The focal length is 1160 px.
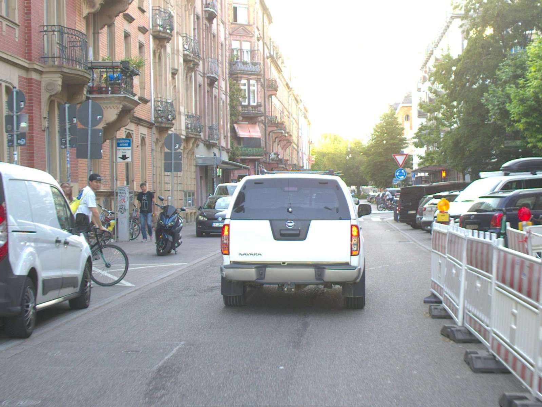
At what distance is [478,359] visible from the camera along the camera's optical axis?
10069 millimetres

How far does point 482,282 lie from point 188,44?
41681 millimetres

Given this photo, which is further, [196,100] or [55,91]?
[196,100]

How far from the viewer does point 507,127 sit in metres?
58.7

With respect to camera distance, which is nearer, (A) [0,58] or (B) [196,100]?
(A) [0,58]

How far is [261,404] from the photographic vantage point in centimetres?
838

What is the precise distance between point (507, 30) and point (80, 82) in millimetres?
35913

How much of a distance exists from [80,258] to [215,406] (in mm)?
6086

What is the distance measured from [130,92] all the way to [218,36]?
30256 millimetres

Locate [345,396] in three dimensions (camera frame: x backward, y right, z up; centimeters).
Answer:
(-876, 56, -145)

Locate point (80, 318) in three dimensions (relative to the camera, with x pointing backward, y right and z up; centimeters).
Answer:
(-1378, -227, -135)

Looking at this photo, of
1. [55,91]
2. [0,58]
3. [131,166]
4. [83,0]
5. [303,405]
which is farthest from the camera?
[131,166]

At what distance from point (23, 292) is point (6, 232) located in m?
0.62

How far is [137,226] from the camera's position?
35758 mm

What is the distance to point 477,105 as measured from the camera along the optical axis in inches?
2320

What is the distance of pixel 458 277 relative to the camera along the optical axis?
13.8 metres

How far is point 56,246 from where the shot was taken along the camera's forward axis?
12.8 metres

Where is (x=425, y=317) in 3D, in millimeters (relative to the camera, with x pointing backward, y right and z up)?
(-14452, 1917, -1411)

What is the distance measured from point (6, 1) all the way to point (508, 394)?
1908 cm

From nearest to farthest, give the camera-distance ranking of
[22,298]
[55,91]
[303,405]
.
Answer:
[303,405] → [22,298] → [55,91]

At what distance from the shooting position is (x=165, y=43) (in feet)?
151

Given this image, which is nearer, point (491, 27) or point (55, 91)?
point (55, 91)

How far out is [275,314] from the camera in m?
14.5
